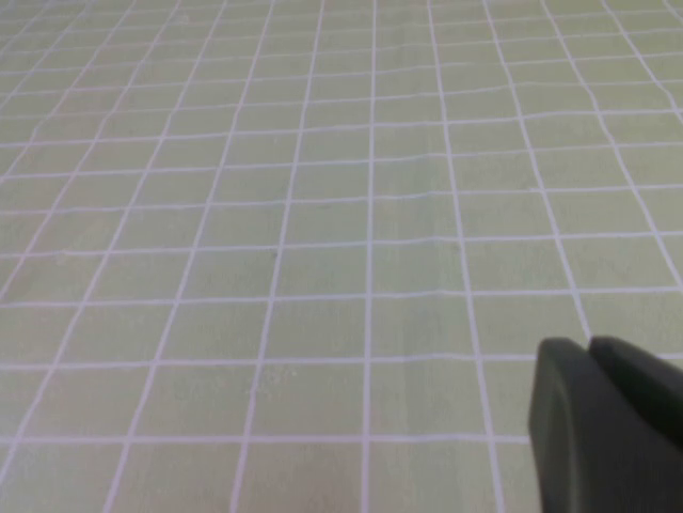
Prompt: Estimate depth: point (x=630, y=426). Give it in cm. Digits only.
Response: 8.4

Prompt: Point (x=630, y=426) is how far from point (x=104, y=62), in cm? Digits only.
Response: 57.3

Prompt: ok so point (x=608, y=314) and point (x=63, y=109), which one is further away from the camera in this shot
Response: point (x=63, y=109)

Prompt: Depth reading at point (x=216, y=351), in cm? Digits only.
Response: 30.3

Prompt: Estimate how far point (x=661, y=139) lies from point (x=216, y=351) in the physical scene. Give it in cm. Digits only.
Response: 30.1

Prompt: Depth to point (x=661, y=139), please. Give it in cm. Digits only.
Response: 40.5

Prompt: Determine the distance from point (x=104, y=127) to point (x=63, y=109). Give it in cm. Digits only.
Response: 5.3

